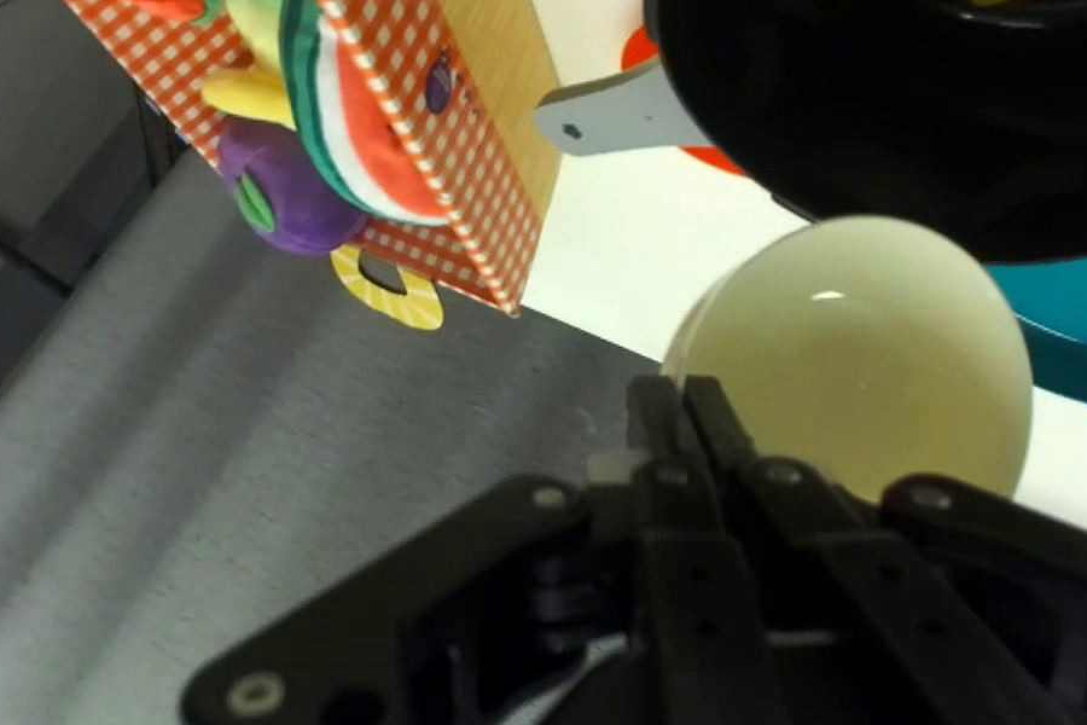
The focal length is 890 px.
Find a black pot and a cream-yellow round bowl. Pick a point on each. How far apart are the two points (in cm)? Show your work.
Black pot: pixel (1027, 123), depth ~ 21.9 cm
Cream-yellow round bowl: pixel (855, 338), depth ~ 18.5 cm
Gap in the image plane ~ 7.6 cm
Depth gap = 21.9 - 18.5 = 3.4 cm
Straight-line distance = sqrt(gap in the image plane**2 + depth gap**2) = sqrt(7.6**2 + 3.4**2) = 8.3 cm
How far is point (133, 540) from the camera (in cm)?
118.8
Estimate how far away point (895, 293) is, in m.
0.180
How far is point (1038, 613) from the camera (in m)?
0.107
